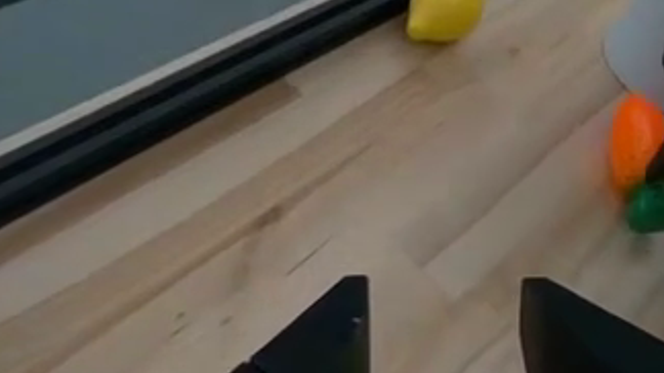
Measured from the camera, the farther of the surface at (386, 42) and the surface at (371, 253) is the surface at (386, 42).
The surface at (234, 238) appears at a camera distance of 31.4 cm.
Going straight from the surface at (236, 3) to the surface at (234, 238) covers 142.6 cm.
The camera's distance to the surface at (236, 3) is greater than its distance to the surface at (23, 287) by 136.4 cm.
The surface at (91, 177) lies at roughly 31.7 cm from the camera.
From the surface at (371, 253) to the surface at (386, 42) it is 15.0 cm.
